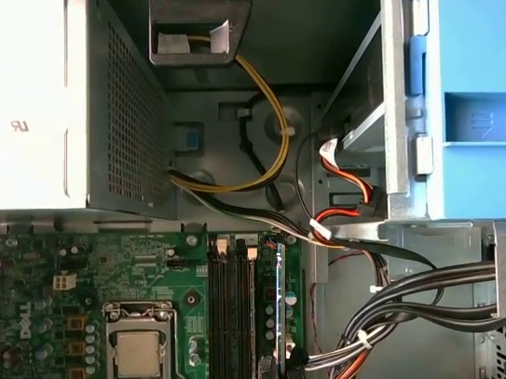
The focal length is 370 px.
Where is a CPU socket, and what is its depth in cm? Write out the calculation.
Pixel: (141, 328)
Edges: (106, 350), (173, 350)
Apparent size = 173 - 106 = 67 px
Real size ≈ 4.8 cm
Distance = focal length · real size / apparent size = 370 · 4.8 / 67 = 26.5 cm
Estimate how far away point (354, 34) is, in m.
0.190
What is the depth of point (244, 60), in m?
0.206
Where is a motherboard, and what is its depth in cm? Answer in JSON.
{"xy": [93, 331], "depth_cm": 26.6}
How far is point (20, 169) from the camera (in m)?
0.129
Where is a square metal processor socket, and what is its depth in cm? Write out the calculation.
Pixel: (139, 348)
Edges: (138, 331), (138, 377)
Apparent size = 377 - 331 = 46 px
Real size ≈ 3.3 cm
Distance = focal length · real size / apparent size = 370 · 3.3 / 46 = 26.5 cm
